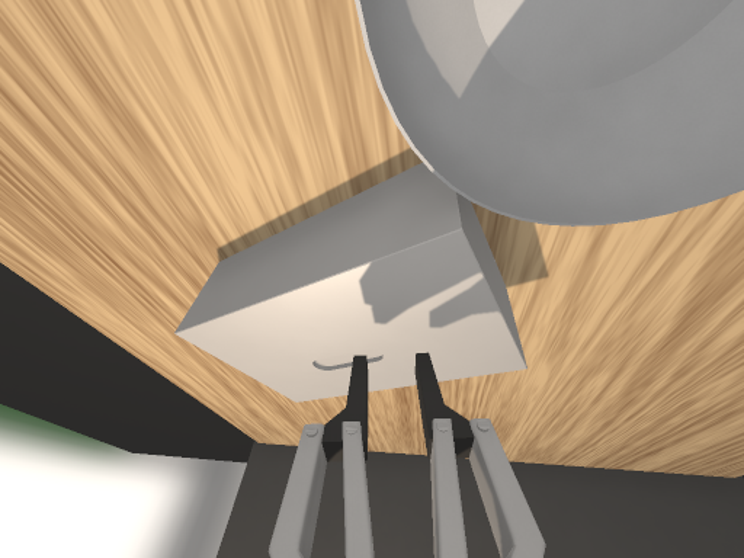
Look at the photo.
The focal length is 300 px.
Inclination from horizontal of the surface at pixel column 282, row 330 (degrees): 0°
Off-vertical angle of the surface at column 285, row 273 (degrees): 0°
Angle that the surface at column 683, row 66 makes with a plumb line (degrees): 57°
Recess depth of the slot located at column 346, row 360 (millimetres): 3 millimetres
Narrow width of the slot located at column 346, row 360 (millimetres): 16 millimetres
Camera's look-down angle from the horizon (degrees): 42°
